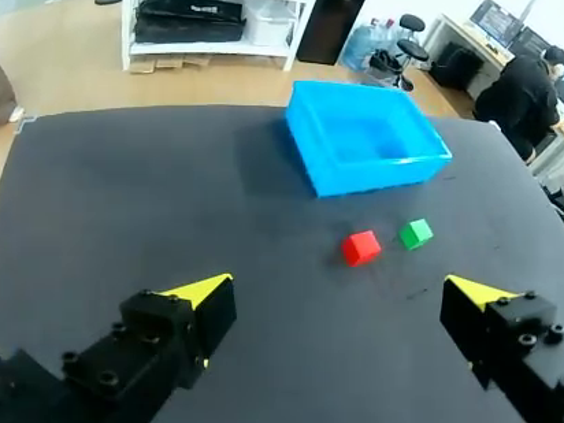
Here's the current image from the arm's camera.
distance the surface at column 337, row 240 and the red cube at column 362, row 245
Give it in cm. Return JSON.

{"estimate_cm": 3.8}

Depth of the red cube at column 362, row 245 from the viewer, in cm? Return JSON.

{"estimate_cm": 31.6}

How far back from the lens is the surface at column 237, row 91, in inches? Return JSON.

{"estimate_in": 62.4}

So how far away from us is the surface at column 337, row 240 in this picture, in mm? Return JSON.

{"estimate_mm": 346}

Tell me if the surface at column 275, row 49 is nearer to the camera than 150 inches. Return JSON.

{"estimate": true}

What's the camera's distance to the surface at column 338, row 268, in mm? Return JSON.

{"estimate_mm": 325}

